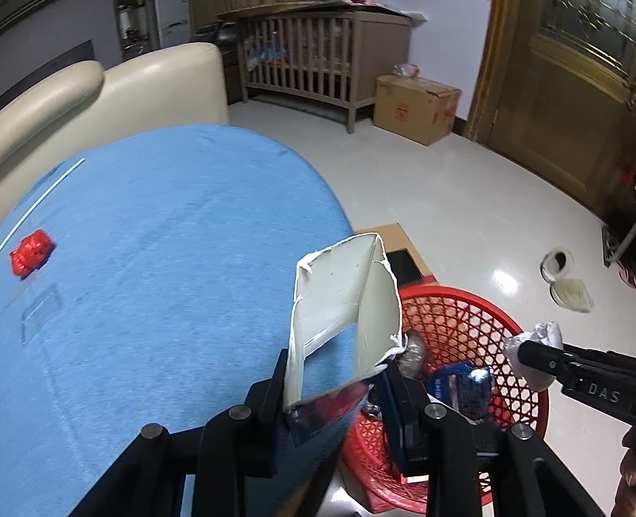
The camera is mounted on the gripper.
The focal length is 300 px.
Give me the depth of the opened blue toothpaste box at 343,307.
5.4 in.
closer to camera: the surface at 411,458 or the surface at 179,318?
The surface at 411,458.
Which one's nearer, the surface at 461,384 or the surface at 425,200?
The surface at 461,384.
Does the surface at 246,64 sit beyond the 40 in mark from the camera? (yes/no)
Yes.
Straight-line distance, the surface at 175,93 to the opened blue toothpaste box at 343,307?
32.8 in.
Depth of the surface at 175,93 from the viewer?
26.2 in.
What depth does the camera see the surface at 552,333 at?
6.4 in.
